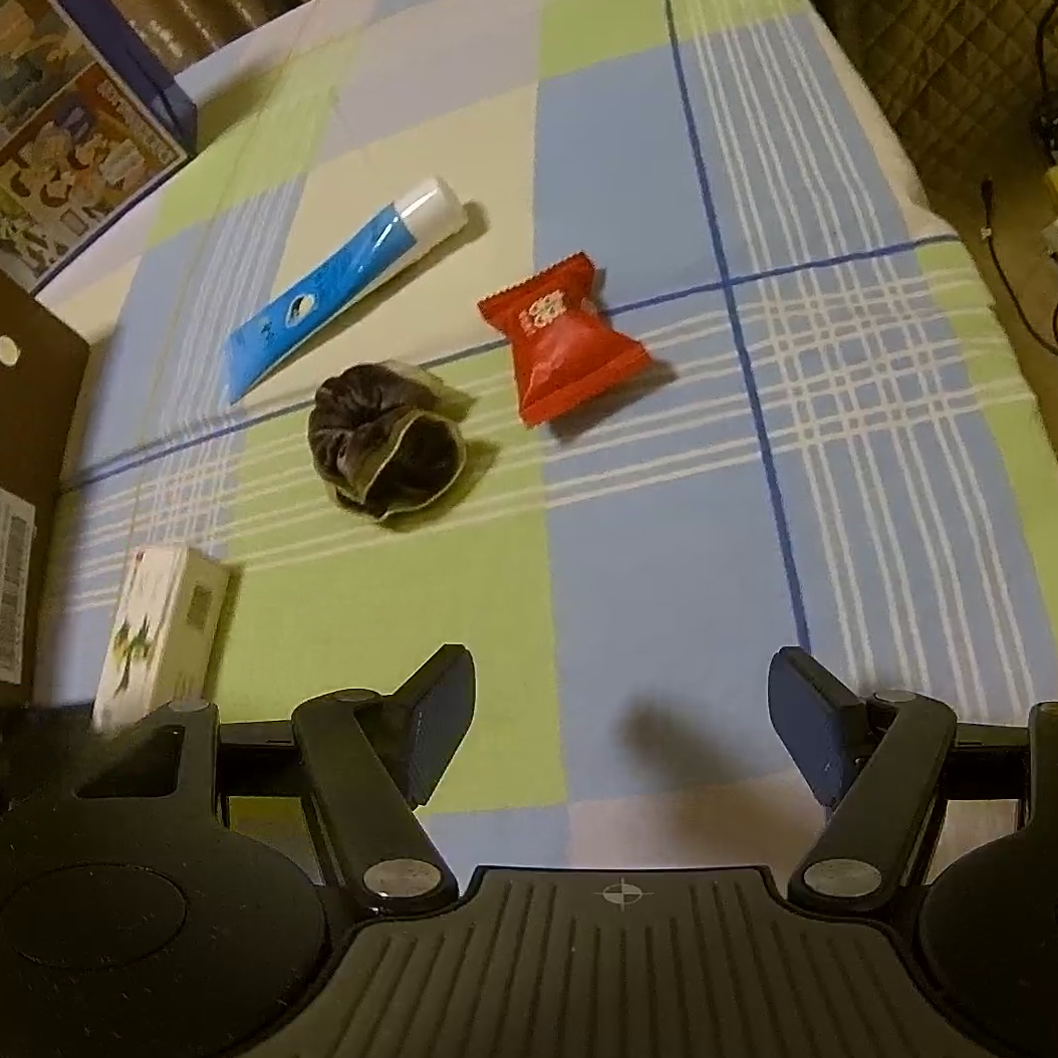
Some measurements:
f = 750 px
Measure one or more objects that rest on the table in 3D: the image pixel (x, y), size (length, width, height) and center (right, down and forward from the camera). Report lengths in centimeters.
1. dark brown scrunchie: [378, 435]; [5.3, 5.1, 3.3]; [-5.2, -3.2, 27.2] cm
2. red snack packet: [565, 355]; [6.2, 4.7, 2.3]; [1.1, -7.0, 26.6] cm

